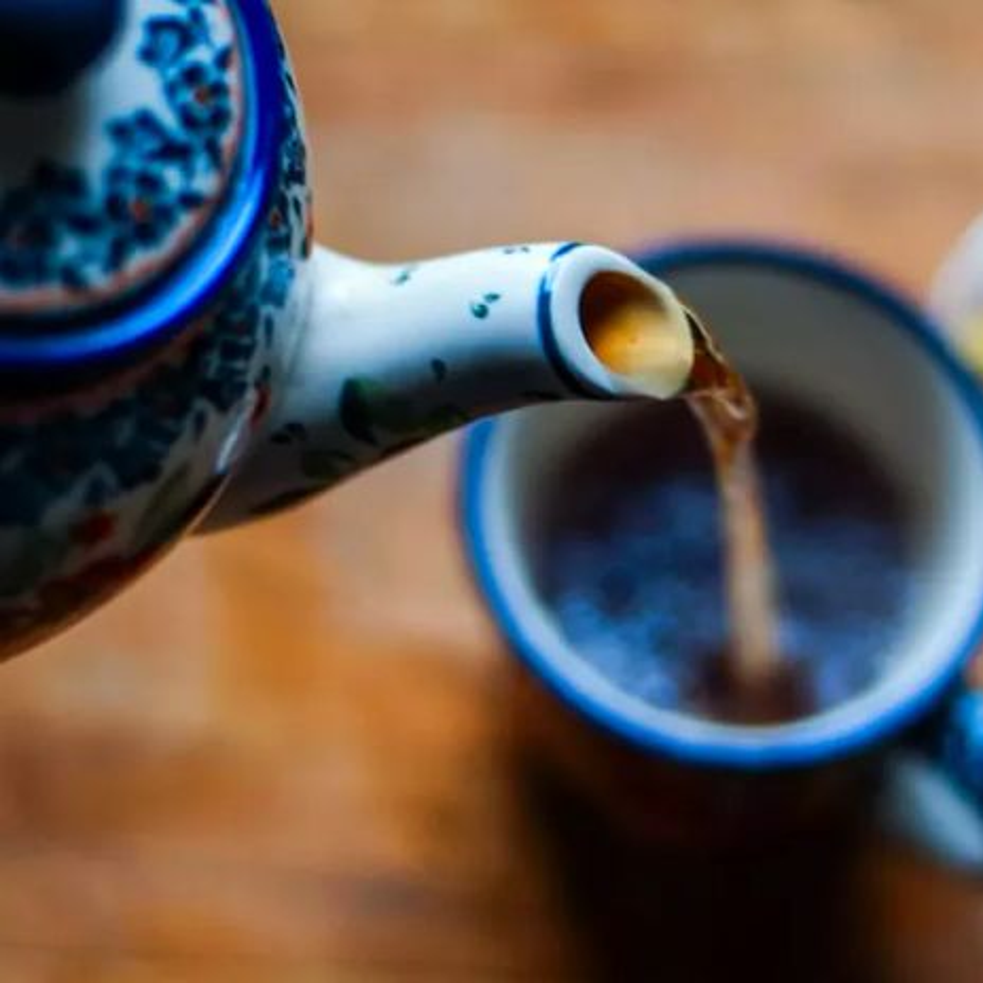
Find the depth of the teapot spout at x=448, y=359. Answer in mm.
=> About 364 mm.
Find the depth of the ceramic mug at x=954, y=606. Answer in mm.
=> About 457 mm.
Find the depth of the blue rim on mug at x=903, y=702. Answer in mm.
=> About 445 mm.
